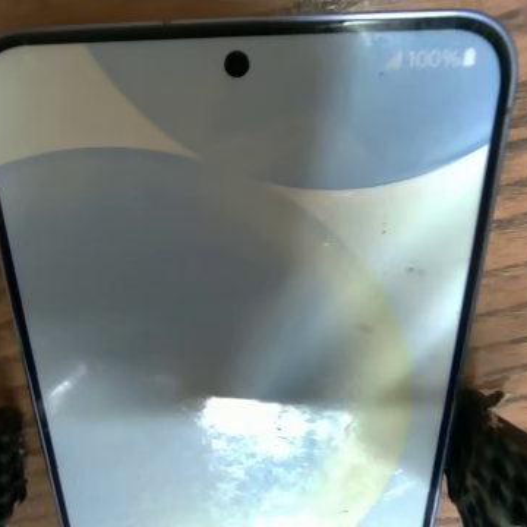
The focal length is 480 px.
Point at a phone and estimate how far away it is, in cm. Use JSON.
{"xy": [242, 264], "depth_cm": 7.5}
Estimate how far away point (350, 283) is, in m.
0.08
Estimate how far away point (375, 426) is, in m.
0.09
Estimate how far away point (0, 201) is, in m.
0.07
